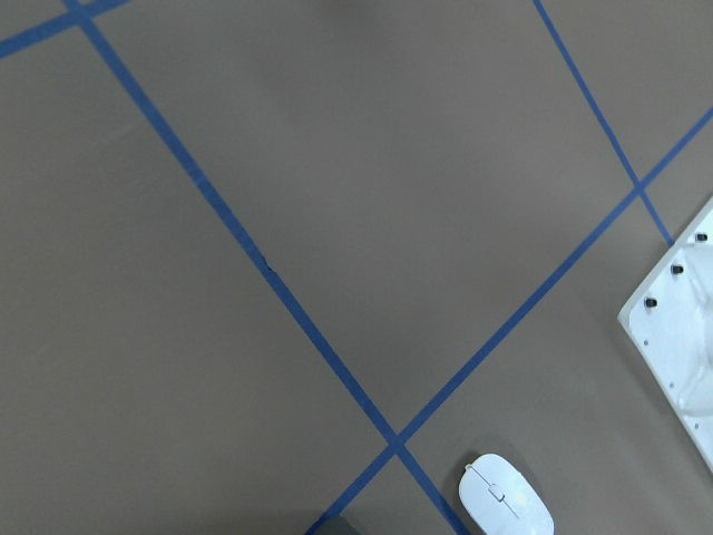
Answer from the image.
> depth of point (305,165)
I need it in inches.
16.2 inches.
> depth of point (47,180)
I need it in inches.
13.4 inches.
> depth of point (37,358)
I need it in inches.
13.0 inches.
> depth of point (435,351)
I need it in inches.
17.5 inches.
> depth of point (538,100)
I need it in inches.
20.6 inches.
> depth of point (701,155)
I need it in inches.
24.2 inches.
> How far does the camera sit from point (233,329) in inches?
Depth: 14.9 inches.
